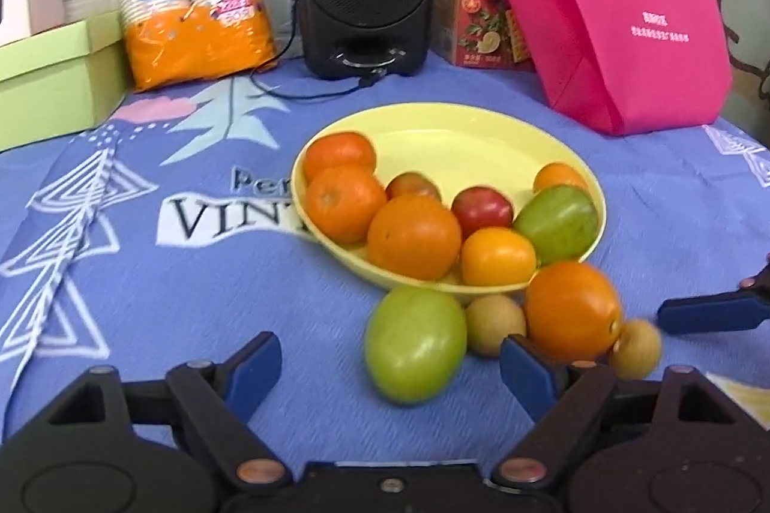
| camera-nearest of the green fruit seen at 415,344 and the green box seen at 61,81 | the green fruit |
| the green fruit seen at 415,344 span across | 3.6 cm |
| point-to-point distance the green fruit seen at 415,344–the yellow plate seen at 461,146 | 19.8 cm |
